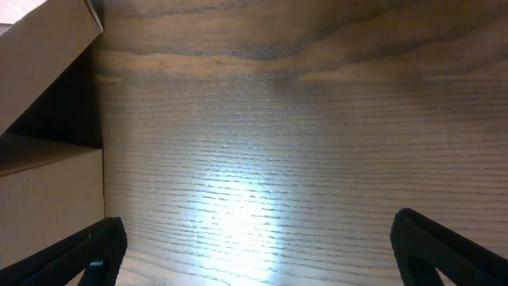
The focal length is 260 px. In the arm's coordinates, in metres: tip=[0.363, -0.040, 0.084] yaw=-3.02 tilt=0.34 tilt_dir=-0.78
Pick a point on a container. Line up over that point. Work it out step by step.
Container: pixel (48, 191)
Going straight down, the gripper lands at: (280, 168)
Offset right in the picture ≈ -0.157 m
Offset up in the picture ≈ -0.013 m
Picture right, in the arm's axes = (cos(yaw), sin(yaw)) = (cos(-3.02), sin(-3.02)) = (-0.993, -0.121)
Picture up, in the arm's axes = (-sin(yaw), cos(yaw)) = (0.121, -0.993)
Move = offset right * picture right + offset up * picture up = -0.157 * (-0.993, -0.121) + (-0.013) * (0.121, -0.993) = (0.154, 0.032) m
Target = tip + move = (0.363, -0.040) + (0.154, 0.032) = (0.517, -0.008) m
Length of the move = sqrt(0.154^2 + 0.032^2) = 0.157 m
Lined up already (within 0.02 m)? 0.157 >= 0.02, so no
